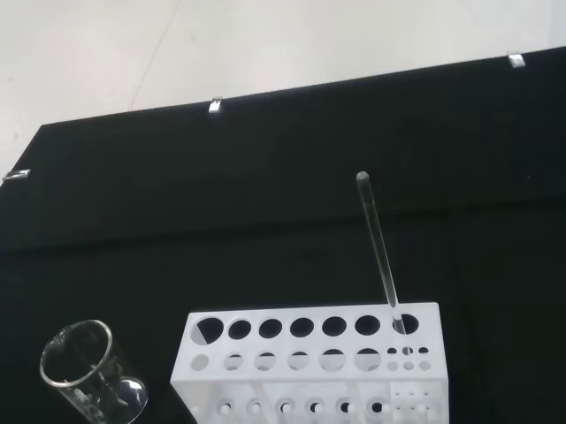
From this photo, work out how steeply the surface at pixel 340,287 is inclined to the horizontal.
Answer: 0 degrees
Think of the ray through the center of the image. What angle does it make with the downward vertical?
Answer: 48 degrees
